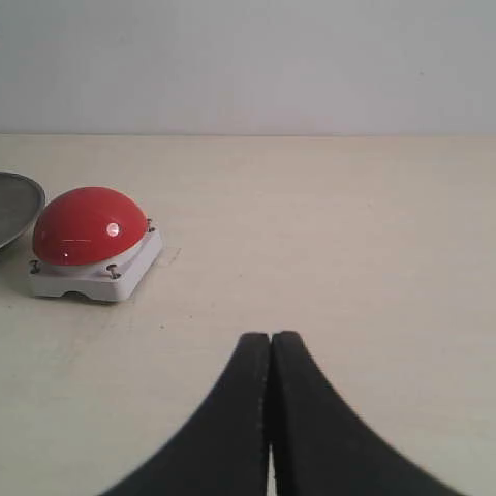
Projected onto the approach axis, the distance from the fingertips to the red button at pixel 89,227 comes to 27.3 cm.
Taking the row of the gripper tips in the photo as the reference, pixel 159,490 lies below it.
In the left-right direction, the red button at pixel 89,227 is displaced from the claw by 13.5 cm to the left.
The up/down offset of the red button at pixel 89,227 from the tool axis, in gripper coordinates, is 6.5 cm down.
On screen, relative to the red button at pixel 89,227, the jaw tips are lower.
